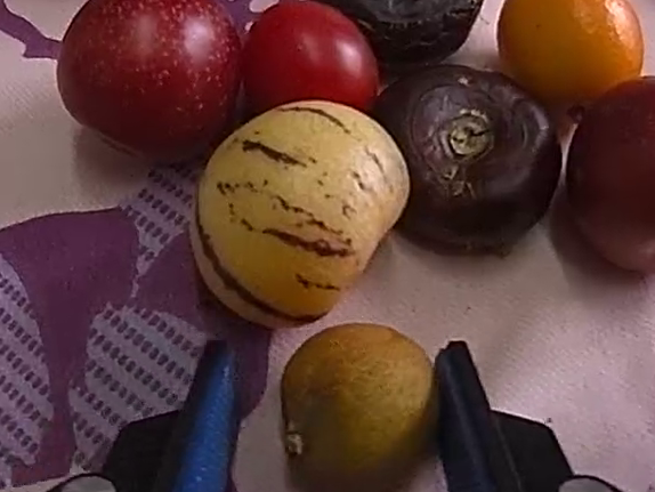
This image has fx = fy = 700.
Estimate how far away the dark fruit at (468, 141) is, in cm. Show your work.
Physical size ≈ 4.0 cm
Opposite edges: (452, 65), (492, 250)
Apparent size = √((492 - 452)² + (250 - 65)²) = 189 px
Distance = focal length × physical size / apparent size = 700 × 4.0 / 189 = 14.8 cm
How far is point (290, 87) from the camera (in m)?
0.140
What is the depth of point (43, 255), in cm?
13.9
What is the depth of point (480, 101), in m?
0.143
